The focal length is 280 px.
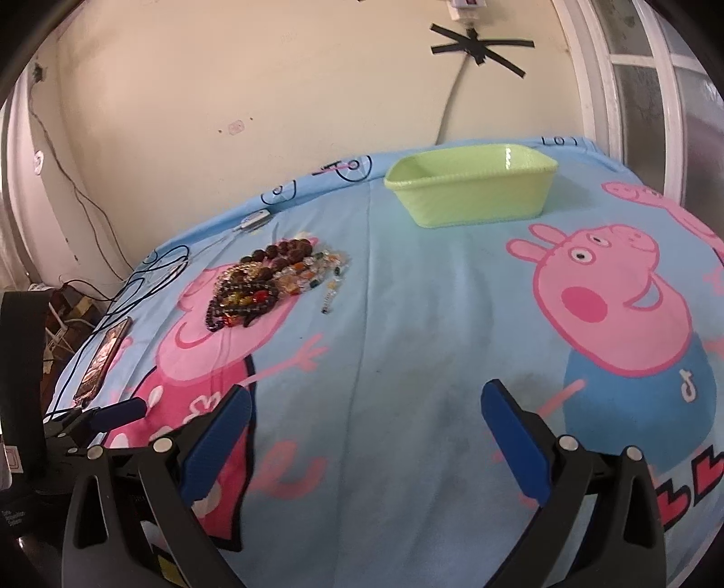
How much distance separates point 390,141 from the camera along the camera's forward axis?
471 mm

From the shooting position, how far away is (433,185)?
0.730 ft

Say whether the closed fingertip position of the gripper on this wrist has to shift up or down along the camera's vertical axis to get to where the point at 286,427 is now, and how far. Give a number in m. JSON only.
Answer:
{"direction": "down", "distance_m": 0.029}

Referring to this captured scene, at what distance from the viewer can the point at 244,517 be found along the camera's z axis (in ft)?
0.32

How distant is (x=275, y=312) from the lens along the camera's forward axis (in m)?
0.23

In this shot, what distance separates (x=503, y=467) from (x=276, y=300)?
213 mm

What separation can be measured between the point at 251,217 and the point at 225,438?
0.51m

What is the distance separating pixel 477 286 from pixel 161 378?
28.1 centimetres

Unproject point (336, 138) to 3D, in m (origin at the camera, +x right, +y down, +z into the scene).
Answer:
(-0.055, -0.334, 0.470)

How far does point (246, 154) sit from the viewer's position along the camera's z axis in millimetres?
483

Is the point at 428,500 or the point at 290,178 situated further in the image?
the point at 290,178

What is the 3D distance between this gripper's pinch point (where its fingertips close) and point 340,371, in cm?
3.3

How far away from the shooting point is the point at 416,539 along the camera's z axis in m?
0.08

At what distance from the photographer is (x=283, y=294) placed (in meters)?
0.24

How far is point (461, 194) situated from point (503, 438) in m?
0.21

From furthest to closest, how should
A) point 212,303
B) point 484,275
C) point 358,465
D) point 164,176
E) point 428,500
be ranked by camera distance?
1. point 164,176
2. point 212,303
3. point 484,275
4. point 358,465
5. point 428,500

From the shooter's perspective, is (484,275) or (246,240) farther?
(246,240)

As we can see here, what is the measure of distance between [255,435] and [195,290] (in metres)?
0.28

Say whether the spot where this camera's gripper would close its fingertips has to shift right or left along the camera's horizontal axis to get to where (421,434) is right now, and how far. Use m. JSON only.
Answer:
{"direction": "right", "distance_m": 0.025}

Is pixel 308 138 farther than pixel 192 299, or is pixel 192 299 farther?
pixel 308 138

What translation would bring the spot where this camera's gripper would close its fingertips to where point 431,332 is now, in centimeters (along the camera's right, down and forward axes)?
(3.8, -2.2, 3.3)

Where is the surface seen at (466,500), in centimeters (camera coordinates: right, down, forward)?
(4.1, 7.8, 8.7)

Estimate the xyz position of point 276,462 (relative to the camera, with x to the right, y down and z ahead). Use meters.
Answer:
(-0.045, 0.079, 0.122)

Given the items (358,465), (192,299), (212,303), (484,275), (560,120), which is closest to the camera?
(358,465)

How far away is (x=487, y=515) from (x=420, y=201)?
0.24 meters

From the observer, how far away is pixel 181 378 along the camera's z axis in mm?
196

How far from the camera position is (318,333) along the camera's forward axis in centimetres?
19.0
